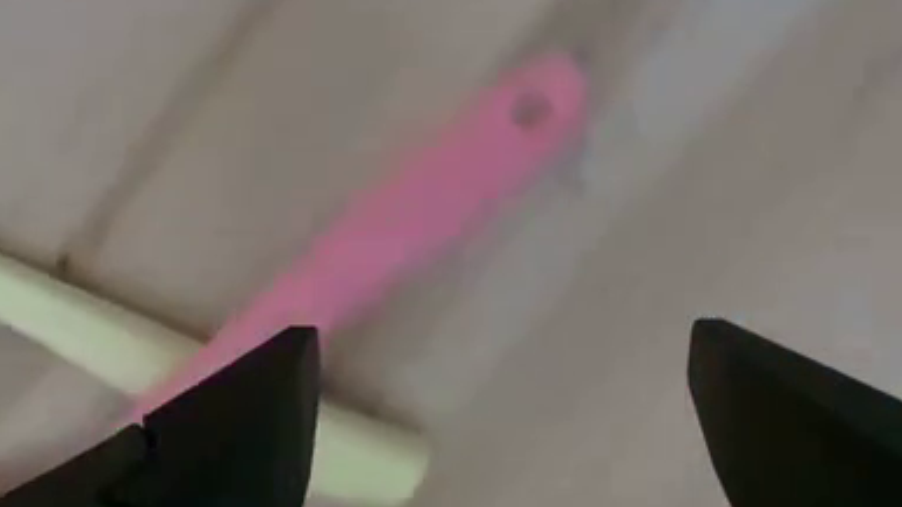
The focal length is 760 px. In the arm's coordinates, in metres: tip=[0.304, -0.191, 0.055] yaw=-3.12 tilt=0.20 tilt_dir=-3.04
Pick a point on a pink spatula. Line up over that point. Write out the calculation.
Pink spatula: pixel (403, 227)
Going straight down, the gripper lands at: (424, 218)
Gap right in the picture ~ -0.005 m
Gap up in the picture ~ -0.002 m
Picture right, in the arm's axes = (cos(yaw), sin(yaw)) = (cos(-3.12), sin(-3.12)) = (-1.000, -0.022)
Picture up, in the arm's axes = (-sin(yaw), cos(yaw)) = (0.022, -1.000)
Move = gap right * picture right + gap up * picture up = -0.005 * (-1.000, -0.022) + (-0.002) * (0.022, -1.000) = (0.005, 0.002) m
Target = tip + move = (0.304, -0.191) + (0.005, 0.002) = (0.309, -0.189) m
Distance to move = sqrt(0.005**2 + 0.002**2) = 0.005 m
Lined up before moving (within 0.02 m)? 0.005 < 0.02, so yes
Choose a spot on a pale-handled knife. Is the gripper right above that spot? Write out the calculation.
Pale-handled knife: pixel (29, 307)
Going straight down, the gripper lands at: (424, 218)
Gap right in the picture ~ -0.083 m
Gap up in the picture ~ -0.016 m
Picture right, in the arm's axes = (cos(yaw), sin(yaw)) = (cos(-3.12), sin(-3.12)) = (-1.000, -0.022)
Picture up, in the arm's axes = (-sin(yaw), cos(yaw)) = (0.022, -1.000)
Move = gap right * picture right + gap up * picture up = -0.083 * (-1.000, -0.022) + (-0.016) * (0.022, -1.000) = (0.083, 0.018) m
Target = tip + move = (0.304, -0.191) + (0.083, 0.018) = (0.387, -0.173) m
Distance to move = sqrt(0.083**2 + 0.018**2) = 0.085 m
Lined up (within 0.02 m)? 0.085 >= 0.02, so no
